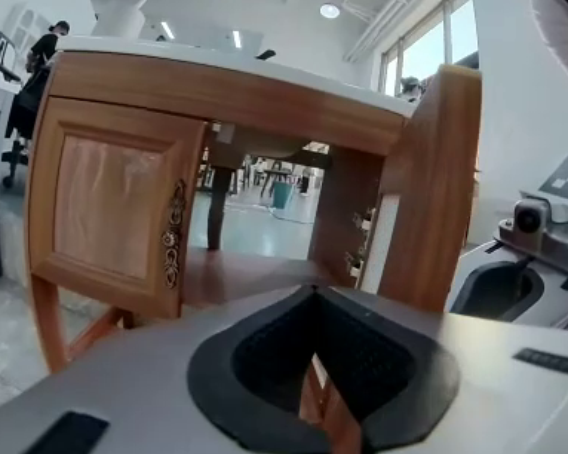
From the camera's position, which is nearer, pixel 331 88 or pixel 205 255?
pixel 331 88

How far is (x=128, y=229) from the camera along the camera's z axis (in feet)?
0.932

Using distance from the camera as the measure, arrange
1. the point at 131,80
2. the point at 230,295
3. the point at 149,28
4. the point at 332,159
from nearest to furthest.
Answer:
the point at 131,80, the point at 230,295, the point at 332,159, the point at 149,28

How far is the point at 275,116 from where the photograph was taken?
268mm

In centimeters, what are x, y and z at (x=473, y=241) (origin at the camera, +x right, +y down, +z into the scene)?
(244.7, 30.1, 235.3)

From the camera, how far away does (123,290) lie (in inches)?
11.81

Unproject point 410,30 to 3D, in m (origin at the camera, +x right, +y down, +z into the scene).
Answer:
(3.090, -4.820, 3.629)

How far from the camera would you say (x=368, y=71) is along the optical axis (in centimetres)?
529.4

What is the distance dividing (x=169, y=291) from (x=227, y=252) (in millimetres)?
250

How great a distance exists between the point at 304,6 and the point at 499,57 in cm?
648.5

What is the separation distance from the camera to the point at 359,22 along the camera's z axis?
4.873 meters

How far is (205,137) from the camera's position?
0.887 ft

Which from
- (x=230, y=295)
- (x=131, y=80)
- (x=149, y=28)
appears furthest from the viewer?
(x=149, y=28)

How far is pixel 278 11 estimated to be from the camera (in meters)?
5.088

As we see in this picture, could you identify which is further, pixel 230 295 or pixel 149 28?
pixel 149 28

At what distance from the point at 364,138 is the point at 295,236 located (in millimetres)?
1266

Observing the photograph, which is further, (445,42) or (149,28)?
(149,28)

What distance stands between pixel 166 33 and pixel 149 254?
8.810m

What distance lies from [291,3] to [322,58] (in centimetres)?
220.8

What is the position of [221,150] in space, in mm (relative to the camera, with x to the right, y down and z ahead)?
(-128, -149, 425)

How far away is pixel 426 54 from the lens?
327.2 centimetres

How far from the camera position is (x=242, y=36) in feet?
17.775

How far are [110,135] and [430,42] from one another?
226.78 inches
